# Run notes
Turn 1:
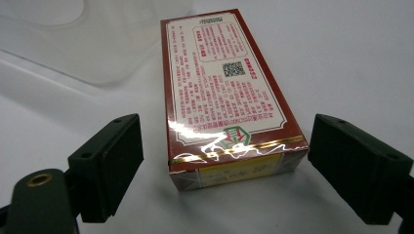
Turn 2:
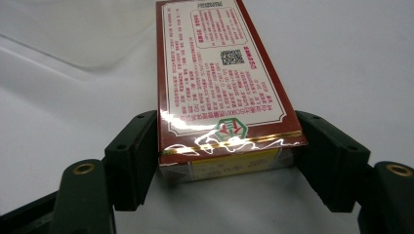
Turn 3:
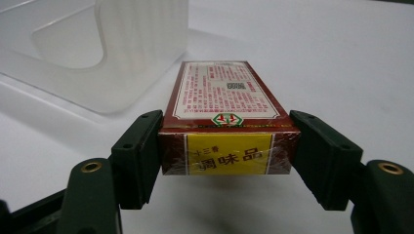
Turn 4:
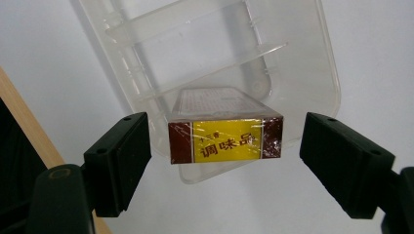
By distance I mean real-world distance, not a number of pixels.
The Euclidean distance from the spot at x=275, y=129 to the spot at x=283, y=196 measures 20.8 centimeters.
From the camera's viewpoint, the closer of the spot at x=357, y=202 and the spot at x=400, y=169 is the spot at x=357, y=202.
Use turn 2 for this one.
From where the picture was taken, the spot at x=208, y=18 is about 13.2 centimeters away.
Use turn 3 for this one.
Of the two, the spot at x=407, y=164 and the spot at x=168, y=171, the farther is the spot at x=407, y=164.
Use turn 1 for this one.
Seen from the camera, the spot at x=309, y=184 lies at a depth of 10.2 centimeters.
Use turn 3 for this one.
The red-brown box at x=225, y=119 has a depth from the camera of 8.9 centimeters.
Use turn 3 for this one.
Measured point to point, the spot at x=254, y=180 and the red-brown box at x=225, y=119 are 6.6 centimeters apart.
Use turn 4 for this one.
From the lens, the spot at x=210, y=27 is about 21.6 centimeters away.
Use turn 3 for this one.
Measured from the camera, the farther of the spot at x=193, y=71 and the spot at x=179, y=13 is the spot at x=179, y=13.
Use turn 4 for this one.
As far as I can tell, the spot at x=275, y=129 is 9.5 centimeters from the camera.
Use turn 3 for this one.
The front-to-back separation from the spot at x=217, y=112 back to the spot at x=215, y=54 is 14.4 centimeters.
